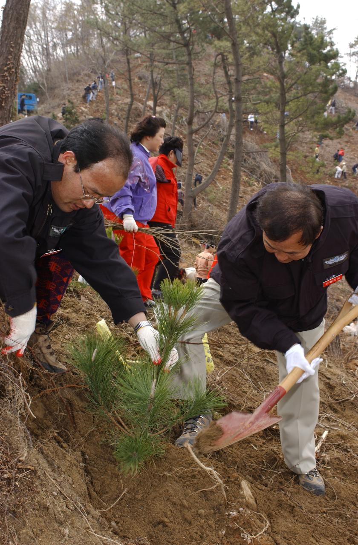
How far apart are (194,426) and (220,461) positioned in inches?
8.6

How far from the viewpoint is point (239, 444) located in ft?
7.86

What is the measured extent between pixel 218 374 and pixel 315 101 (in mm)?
10509

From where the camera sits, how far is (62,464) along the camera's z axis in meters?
1.73

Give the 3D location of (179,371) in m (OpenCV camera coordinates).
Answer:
(0.00, 0.53, 2.30)

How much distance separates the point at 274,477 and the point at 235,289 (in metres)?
1.03

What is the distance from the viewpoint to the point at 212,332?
12.7 feet

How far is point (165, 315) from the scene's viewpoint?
172cm

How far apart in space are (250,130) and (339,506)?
25361 millimetres

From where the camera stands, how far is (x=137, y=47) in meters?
13.1

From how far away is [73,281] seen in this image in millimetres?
3441

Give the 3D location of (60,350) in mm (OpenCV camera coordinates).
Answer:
(-664, 435, 2420)

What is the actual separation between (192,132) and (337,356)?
19.7 ft

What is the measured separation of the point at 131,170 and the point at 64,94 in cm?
2374

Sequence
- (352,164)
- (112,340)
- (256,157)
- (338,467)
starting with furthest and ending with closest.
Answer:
(352,164), (256,157), (338,467), (112,340)

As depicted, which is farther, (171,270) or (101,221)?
(171,270)

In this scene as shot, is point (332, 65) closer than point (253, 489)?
No

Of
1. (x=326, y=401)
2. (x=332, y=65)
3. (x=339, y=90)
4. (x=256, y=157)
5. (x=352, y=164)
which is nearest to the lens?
(x=326, y=401)

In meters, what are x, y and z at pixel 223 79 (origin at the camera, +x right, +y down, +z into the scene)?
(2.45, -10.63, 23.78)

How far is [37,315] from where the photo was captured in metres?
2.18

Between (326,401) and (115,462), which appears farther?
(326,401)

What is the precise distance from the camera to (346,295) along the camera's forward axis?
9.60m

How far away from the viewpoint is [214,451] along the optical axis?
83.2 inches
